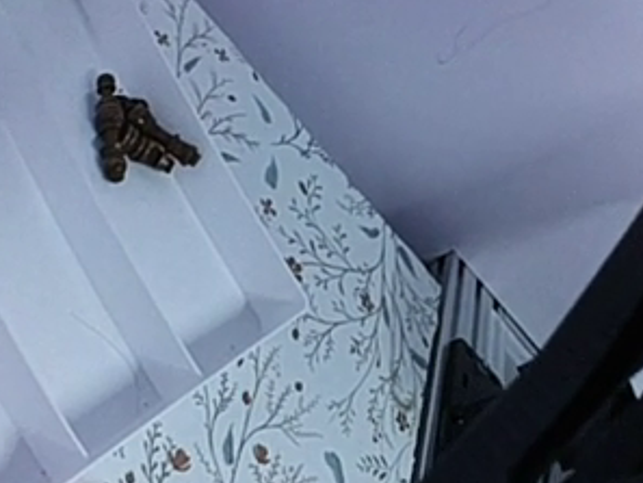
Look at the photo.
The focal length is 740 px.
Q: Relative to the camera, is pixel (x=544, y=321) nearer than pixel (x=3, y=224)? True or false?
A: False.
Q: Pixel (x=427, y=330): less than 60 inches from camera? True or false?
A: True.
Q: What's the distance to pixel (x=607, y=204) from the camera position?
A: About 25.3 inches.
